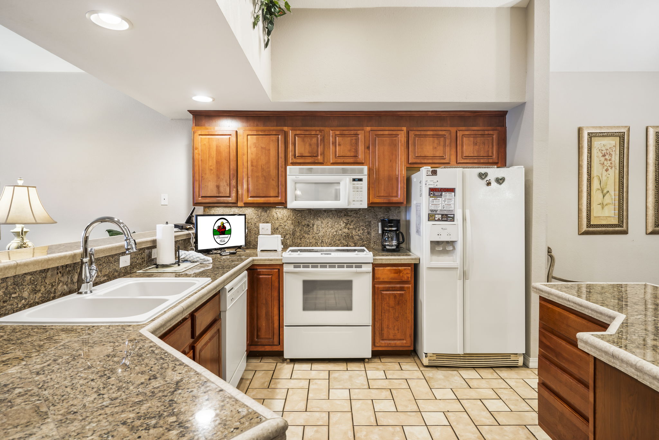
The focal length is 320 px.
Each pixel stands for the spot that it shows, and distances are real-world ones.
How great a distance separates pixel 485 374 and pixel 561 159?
7.08 feet

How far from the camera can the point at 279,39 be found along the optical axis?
8.70 feet

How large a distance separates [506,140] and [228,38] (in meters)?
2.55

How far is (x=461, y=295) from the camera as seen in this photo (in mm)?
2596

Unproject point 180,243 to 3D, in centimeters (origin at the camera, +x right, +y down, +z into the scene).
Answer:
(-126, 20, 267)

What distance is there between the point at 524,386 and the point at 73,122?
15.4 feet

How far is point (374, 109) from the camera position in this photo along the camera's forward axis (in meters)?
2.92

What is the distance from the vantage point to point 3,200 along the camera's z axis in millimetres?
2609

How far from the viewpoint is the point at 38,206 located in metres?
2.75

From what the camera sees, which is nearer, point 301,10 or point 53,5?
point 53,5

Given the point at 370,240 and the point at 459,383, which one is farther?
the point at 370,240

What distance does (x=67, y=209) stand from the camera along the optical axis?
3262 mm

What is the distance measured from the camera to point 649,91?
10.2 feet

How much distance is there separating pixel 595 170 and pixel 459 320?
2045 millimetres

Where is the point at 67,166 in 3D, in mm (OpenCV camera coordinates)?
(-2690, -549, 3258)

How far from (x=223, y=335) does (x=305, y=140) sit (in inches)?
72.2

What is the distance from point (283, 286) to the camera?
273cm

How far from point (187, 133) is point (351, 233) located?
1.99 metres

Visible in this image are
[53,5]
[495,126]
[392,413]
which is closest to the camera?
[53,5]

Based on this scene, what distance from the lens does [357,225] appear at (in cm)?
329

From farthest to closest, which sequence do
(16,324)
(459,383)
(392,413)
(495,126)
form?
(495,126)
(459,383)
(392,413)
(16,324)

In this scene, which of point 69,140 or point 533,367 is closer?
point 533,367

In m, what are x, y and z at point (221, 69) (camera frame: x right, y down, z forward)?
(-0.71, -0.99, 2.10)
